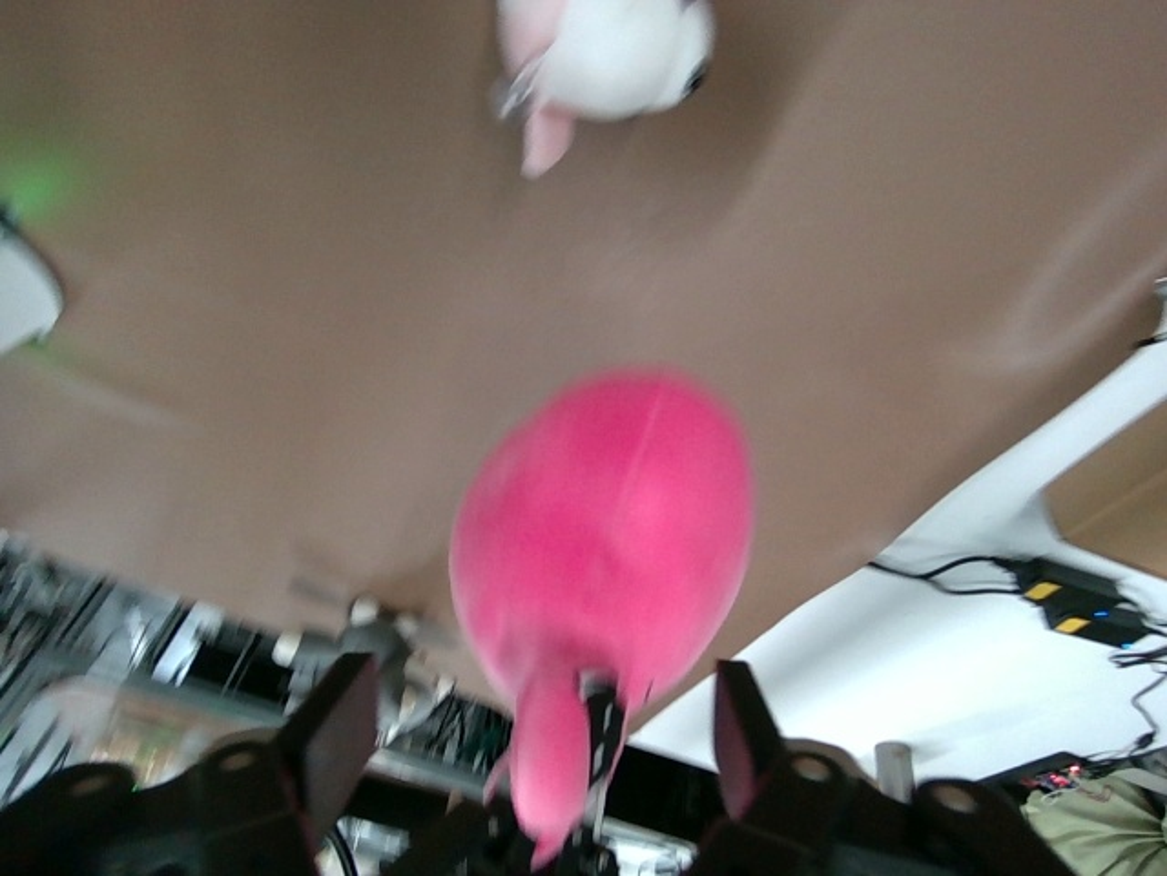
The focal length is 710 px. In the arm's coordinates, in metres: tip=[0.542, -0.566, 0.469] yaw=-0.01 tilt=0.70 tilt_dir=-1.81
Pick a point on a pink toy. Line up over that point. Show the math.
Pink toy: pixel (606, 521)
Going straight down, the gripper lands at: (688, 77)
Gap right in the image ≈ -0.002 m
Gap up in the image ≈ -0.064 m
Image right, in the arm's axes = (cos(yaw), sin(yaw)) = (cos(-0.01), sin(-0.01)) = (1.000, -0.010)
Image up, in the arm's axes = (-sin(yaw), cos(yaw)) = (0.010, 1.000)
Move = gap right · image right + gap up · image up = -0.002 · (1.000, -0.010) + (-0.064) · (0.010, 1.000) = (-0.003, -0.064) m
Target = tip + move = (0.542, -0.566) + (-0.003, -0.064) = (0.539, -0.630) m
Distance to move = √((-0.003)² + (-0.064)²) = 0.064 m
Lined up before moving (within 0.02 m)? 0.064 ≥ 0.02, so no
